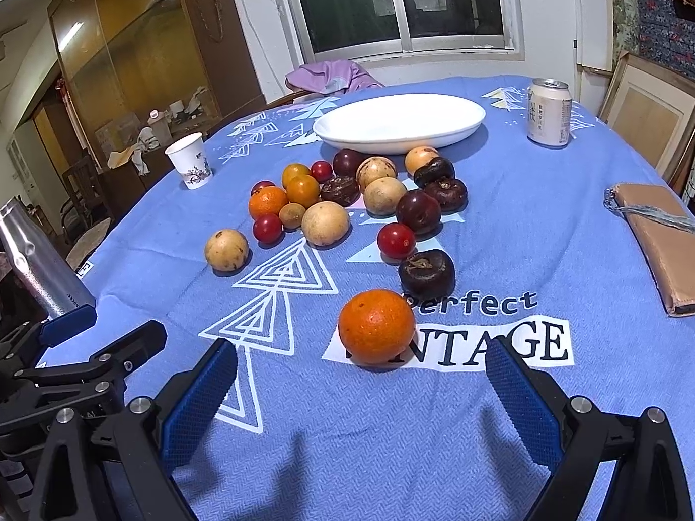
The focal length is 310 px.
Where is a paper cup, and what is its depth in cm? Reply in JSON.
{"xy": [190, 160], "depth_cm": 45.0}
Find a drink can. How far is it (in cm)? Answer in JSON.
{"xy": [548, 112], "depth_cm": 32.5}
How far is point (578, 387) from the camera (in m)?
0.140
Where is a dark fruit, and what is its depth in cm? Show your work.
Location: (427, 273)
Opposite edges: (400, 281), (455, 271)
Span in the image = sqrt((455 - 400)**2 + (281 - 271)**2) = 56 px
True span ~ 3.9 cm
Depth = focal length * true span / span in the image = 310 * 3.9 / 56 = 21.6 cm
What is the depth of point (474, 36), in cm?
121.6
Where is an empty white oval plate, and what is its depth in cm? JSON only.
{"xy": [401, 121], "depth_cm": 48.3}
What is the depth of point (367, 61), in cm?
134.0
